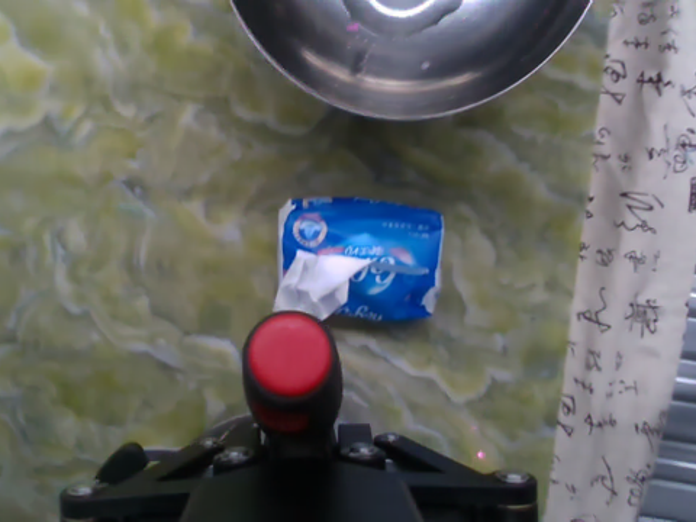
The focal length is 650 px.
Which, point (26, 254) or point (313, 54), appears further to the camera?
point (26, 254)

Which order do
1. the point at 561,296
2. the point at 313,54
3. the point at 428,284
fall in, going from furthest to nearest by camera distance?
1. the point at 561,296
2. the point at 428,284
3. the point at 313,54

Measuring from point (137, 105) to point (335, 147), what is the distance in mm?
192

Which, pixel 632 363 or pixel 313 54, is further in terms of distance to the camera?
pixel 632 363

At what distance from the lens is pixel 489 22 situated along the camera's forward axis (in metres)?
0.555

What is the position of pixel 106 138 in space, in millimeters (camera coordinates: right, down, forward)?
(-230, -117, 613)

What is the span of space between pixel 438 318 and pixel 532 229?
0.118 metres

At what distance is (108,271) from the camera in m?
0.627

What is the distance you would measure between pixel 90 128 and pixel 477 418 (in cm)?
46.0

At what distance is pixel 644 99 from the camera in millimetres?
576

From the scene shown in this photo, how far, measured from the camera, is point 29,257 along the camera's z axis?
0.626 metres

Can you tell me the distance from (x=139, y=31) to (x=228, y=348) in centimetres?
31.1

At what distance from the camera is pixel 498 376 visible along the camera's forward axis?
62.7 cm

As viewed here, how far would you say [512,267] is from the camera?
2.018 feet

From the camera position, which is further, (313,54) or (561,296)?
(561,296)

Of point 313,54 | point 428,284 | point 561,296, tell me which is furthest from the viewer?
point 561,296

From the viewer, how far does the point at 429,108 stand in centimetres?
49.0

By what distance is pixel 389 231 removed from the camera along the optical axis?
0.578 m

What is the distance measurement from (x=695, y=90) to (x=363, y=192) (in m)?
0.301

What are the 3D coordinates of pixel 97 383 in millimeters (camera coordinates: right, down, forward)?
(-248, 122, 640)

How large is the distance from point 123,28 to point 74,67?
0.060 meters

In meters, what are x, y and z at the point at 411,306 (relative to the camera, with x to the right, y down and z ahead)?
(0.056, 0.041, 0.590)

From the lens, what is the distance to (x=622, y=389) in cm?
62.2
